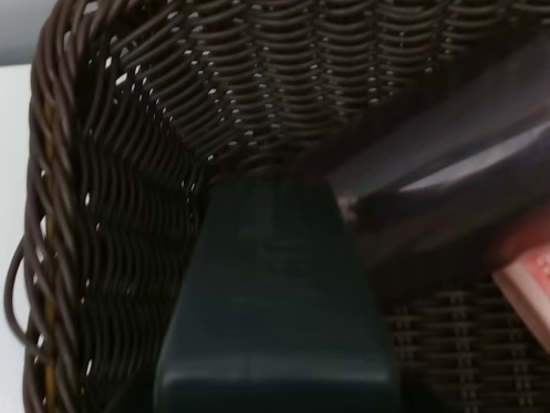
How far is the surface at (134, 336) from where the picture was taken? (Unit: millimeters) Close to 213 mm.
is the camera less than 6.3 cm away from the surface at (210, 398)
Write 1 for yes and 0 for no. 0
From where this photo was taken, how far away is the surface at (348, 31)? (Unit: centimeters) The camera is 22.1 cm from the surface at (348, 31).
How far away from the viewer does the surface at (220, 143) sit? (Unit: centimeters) Maybe 26.5 cm.
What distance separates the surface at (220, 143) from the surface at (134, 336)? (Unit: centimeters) It's about 8.8 cm.
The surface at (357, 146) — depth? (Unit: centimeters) Looks like 20.2 cm.
